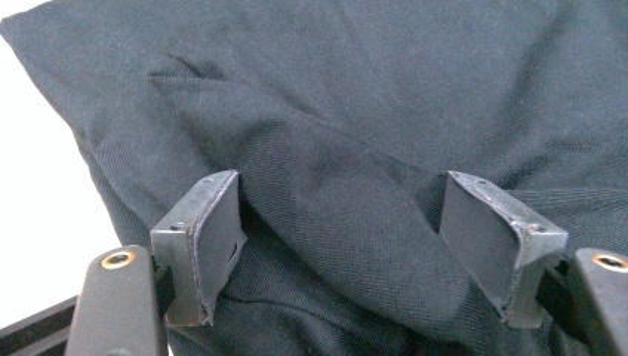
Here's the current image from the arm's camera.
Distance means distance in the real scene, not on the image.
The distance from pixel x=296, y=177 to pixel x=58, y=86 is 11 centimetres.
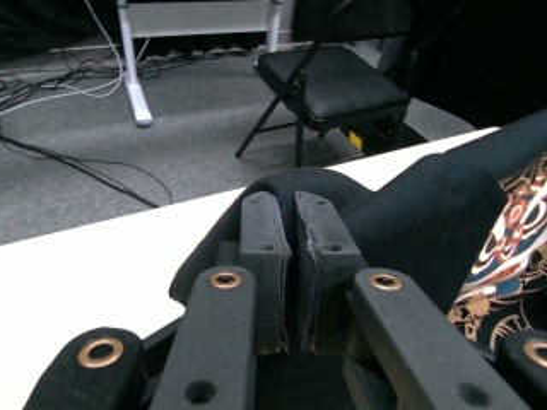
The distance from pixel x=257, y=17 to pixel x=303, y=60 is 121 centimetres.
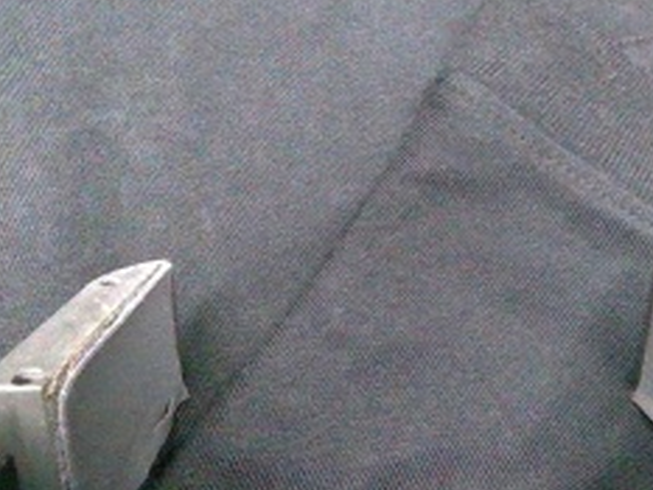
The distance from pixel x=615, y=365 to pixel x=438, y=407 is 3 centimetres.
